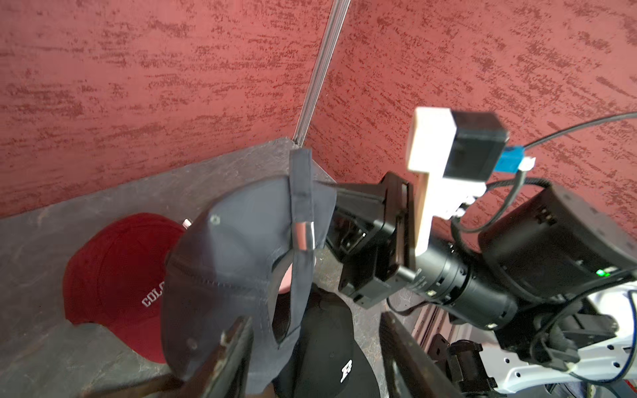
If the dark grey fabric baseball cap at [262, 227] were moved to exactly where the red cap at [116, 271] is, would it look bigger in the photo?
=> no
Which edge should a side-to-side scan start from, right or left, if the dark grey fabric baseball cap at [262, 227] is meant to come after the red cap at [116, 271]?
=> left
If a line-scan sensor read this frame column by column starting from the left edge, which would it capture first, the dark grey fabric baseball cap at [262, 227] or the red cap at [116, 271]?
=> the red cap
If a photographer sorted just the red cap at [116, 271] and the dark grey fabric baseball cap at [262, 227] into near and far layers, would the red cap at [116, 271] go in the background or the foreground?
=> the background
